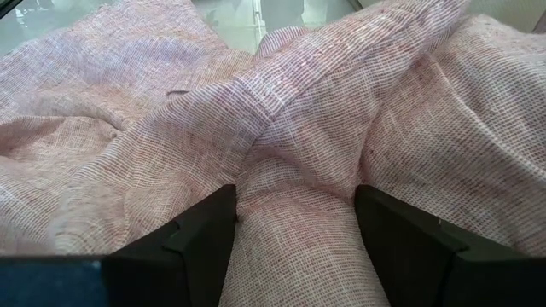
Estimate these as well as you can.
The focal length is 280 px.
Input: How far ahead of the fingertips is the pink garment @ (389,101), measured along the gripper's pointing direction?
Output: Approx. 0.7 centimeters.
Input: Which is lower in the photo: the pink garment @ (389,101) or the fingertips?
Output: In the photo, the fingertips appear lower than the pink garment @ (389,101).
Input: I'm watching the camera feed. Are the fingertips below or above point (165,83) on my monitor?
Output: In the picture, the fingertips are below point (165,83).
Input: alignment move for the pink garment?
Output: That's 3.3 centimeters right and 3.8 centimeters up.
